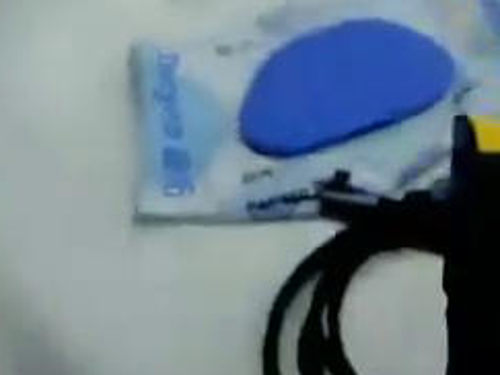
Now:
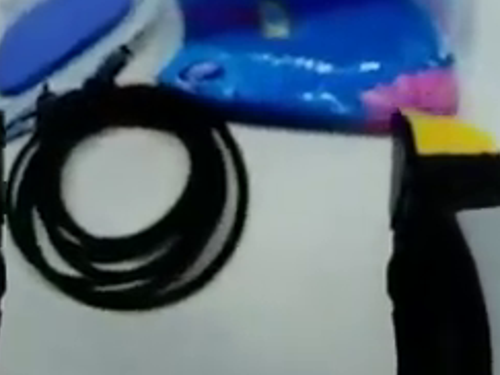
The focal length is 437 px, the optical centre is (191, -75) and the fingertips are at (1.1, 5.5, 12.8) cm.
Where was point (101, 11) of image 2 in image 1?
[417, 81]
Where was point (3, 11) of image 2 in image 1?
[263, 25]
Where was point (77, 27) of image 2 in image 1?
[382, 94]
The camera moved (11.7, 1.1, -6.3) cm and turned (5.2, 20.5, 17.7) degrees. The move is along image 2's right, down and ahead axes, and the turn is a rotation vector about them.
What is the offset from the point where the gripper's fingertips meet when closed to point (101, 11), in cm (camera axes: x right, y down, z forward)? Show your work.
Match in image 1: (417, 81)
Lens distortion: too large to triangulate
Estimated depth: about 26.8 cm
Right of the camera = (x - centre x) * depth / focal length = (101 - 191) * 26.8 / 437 = -5.5 cm
Down from the camera = (y - centre y) * depth / focal length = (11 - (-75)) * 26.8 / 437 = 5.3 cm
Offset = (right, down, depth) - fingertips = (-5.5, 5.3, 26.8) - (1.1, 5.5, 12.8) = (-6.6, -0.2, 14.0) cm
If I closed now, would that point be between the fingertips? no
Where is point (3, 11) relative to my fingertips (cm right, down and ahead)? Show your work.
Match in image 1: (263, 25)
Lens distortion: too large to triangulate
Estimated depth: about 31.0 cm
Right of the camera: about -14.5 cm
Down from the camera: about 6.6 cm
Offset = (right, down, depth) - fingertips = (-14.5, 6.6, 31.0) - (1.1, 5.5, 12.8) = (-15.6, 1.1, 18.2) cm
If I closed now, would that point be between the fingertips? no
